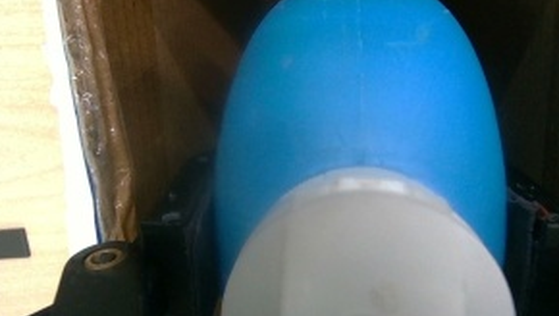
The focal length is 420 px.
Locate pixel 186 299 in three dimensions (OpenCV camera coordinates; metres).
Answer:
(-0.016, 0.025, 0.074)

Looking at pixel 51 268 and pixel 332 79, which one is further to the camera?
pixel 51 268

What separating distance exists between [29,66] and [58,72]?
0.030 m

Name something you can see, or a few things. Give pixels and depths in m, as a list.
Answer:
- white cap [367,280]: 0.053 m
- blue bottle [361,103]: 0.066 m

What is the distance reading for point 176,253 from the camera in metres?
0.071

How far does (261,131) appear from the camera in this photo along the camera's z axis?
0.071 metres

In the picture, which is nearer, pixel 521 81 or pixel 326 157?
pixel 326 157

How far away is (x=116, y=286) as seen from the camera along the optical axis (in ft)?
0.207

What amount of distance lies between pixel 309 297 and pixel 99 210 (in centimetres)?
3.8

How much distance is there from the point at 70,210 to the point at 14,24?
124mm

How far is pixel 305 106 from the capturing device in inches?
2.67

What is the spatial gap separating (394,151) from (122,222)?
0.046 m

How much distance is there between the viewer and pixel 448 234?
0.181 ft

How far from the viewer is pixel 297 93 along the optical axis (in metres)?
0.069

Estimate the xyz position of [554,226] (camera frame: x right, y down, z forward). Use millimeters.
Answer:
(45, 11, 66)

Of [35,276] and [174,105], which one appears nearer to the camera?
[174,105]

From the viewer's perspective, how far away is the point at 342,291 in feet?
0.175

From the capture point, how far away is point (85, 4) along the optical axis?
0.243 feet
